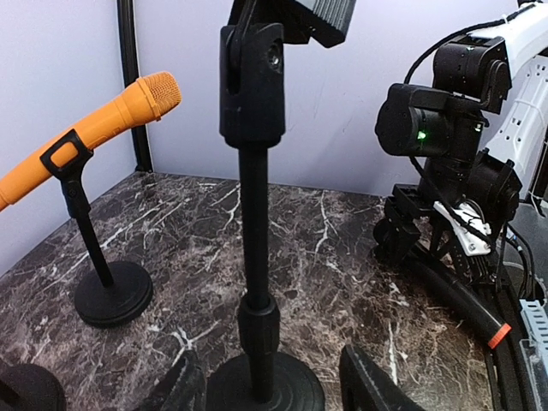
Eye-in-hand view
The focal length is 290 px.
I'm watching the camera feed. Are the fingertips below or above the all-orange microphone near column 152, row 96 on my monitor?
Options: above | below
below
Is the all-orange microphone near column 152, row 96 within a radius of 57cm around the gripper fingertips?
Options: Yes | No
Yes
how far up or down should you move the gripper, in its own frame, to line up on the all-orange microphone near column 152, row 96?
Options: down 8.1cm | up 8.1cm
up 8.1cm
